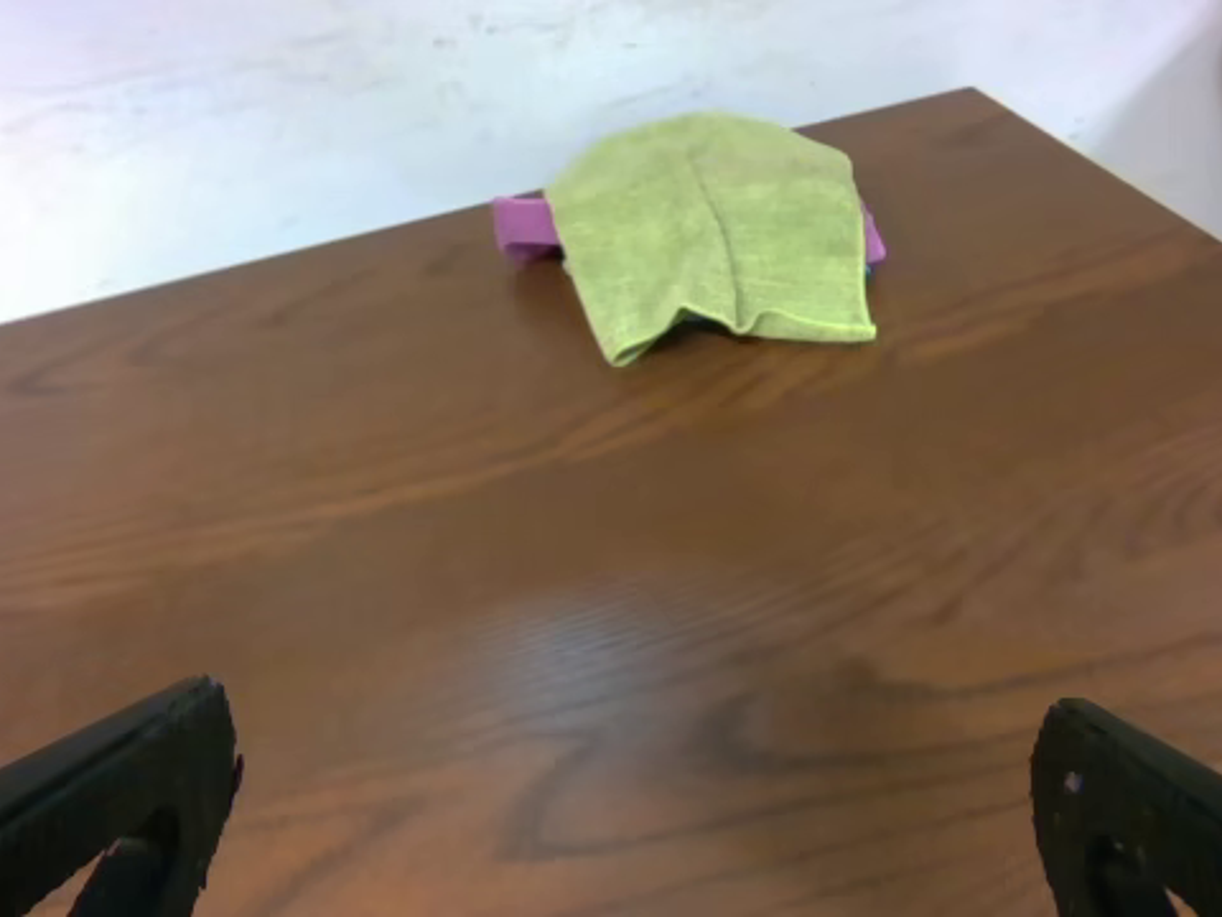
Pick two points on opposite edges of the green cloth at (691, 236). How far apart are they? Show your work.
Actual span: about 21.1 cm
Edge pixels: (567, 249), (860, 219)
Apparent span = sqrt((860 - 567)^2 + (249 - 219)^2) = 295 px
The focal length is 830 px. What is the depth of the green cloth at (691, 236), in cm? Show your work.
Distance from the camera = focal length * actual span / apparent span = 830 * 21.1 / 295 = 59.4 cm
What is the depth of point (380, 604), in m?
0.451
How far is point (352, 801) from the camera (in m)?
0.375
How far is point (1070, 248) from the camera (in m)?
0.607
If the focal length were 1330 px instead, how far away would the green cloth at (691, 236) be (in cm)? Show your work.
Distance from the camera = focal length * actual span / apparent span = 1330 * 21.1 / 295 = 95.1 cm
